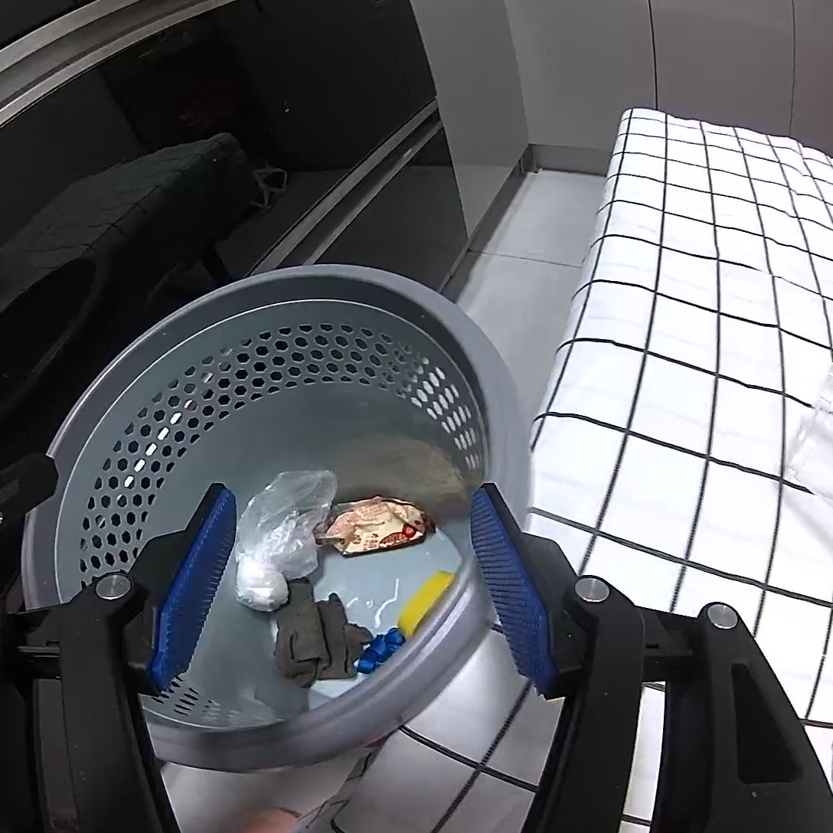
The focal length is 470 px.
The real-world width of the printed snack wrapper at column 377, row 524 is close to 50 millimeters.
Out of the glossy black oven door at column 59, row 171 and the printed snack wrapper at column 377, row 524, closest to the camera is the glossy black oven door.
The distance separating the black grid at column 733, row 293 and the dark grey rag at column 316, row 638 is roughly 387 millimeters.
Tip to tip, the printed snack wrapper at column 377, row 524 measures about 99 millimeters.
